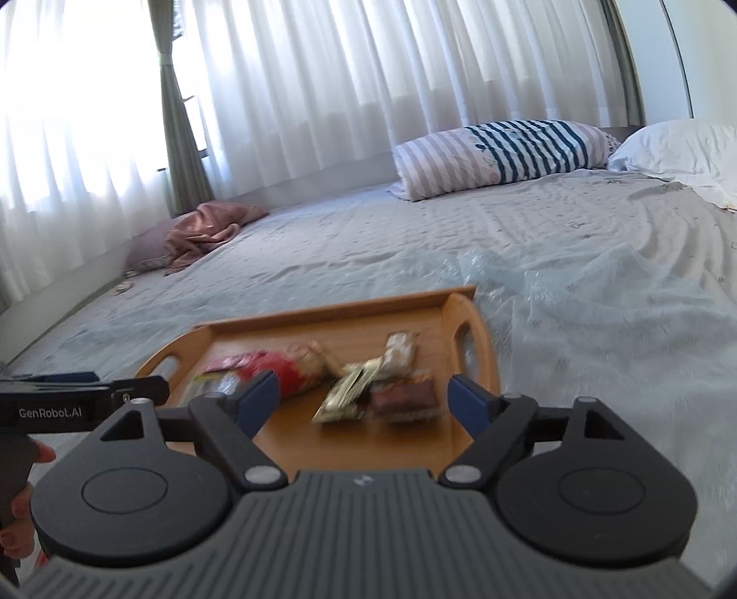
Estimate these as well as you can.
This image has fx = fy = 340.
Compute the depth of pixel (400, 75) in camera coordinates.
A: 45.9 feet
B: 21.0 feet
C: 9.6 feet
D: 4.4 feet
D
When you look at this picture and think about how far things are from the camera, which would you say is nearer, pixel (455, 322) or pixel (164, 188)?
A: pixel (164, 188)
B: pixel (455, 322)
B
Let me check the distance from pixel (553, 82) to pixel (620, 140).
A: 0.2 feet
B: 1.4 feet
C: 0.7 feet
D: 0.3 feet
B
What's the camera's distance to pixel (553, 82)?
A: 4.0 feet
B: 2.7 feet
A
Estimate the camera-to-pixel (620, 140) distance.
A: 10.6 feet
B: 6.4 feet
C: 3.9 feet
C
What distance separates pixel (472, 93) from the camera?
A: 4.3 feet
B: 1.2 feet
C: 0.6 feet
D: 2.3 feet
A
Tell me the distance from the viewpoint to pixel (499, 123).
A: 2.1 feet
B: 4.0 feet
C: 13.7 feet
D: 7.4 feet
B
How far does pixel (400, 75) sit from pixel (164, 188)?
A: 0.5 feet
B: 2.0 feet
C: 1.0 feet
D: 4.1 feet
D
